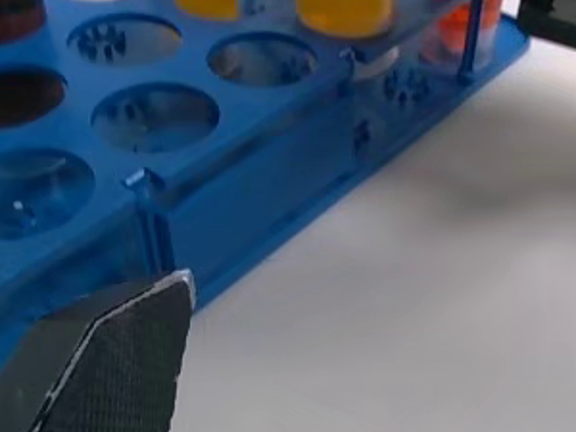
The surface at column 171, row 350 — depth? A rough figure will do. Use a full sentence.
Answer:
In this image, the depth of the surface at column 171, row 350 is roughly 10 cm.
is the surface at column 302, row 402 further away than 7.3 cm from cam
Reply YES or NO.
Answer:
YES
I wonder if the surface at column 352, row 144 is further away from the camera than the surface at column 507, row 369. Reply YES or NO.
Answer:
YES
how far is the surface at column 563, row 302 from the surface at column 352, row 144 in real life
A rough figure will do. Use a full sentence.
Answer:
Measured point to point, the surface at column 352, row 144 and the surface at column 563, row 302 are 8 cm apart.
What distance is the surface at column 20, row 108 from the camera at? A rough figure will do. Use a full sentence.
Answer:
In this image, the depth of the surface at column 20, row 108 is roughly 20 cm.
